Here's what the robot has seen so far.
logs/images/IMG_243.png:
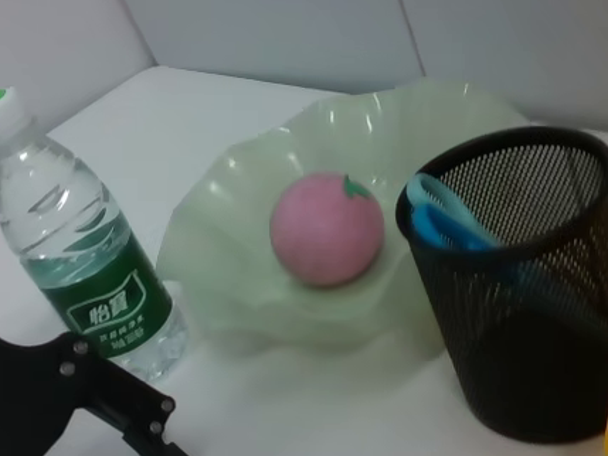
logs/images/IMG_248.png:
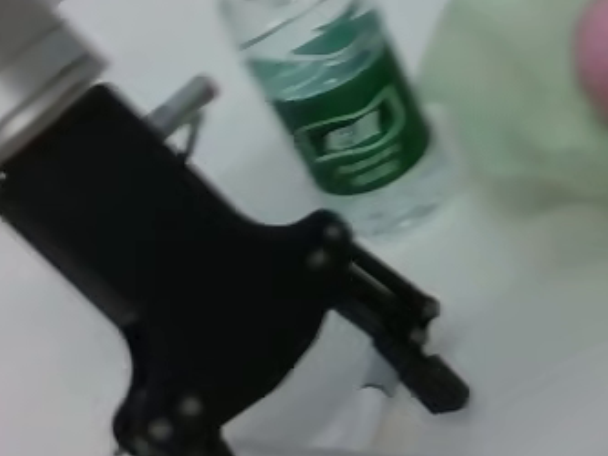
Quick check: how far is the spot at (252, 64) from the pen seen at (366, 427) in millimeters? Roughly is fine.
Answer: around 147 millimetres
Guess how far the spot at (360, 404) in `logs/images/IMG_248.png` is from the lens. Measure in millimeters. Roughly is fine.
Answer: around 399 millimetres
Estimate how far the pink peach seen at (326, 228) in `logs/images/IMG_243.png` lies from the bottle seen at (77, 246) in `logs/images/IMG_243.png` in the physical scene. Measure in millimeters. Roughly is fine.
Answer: around 131 millimetres
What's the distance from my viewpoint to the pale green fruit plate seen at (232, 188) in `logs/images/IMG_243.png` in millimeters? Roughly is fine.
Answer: around 540 millimetres
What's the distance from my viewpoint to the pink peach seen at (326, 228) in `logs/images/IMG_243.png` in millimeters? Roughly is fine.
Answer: around 461 millimetres
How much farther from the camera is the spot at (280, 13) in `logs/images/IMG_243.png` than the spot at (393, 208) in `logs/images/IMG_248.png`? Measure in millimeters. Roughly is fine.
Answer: 241 millimetres
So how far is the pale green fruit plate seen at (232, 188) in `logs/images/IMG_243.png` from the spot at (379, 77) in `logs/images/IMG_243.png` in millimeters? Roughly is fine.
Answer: around 185 millimetres
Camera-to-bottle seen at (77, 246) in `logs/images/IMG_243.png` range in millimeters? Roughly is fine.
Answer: around 431 millimetres
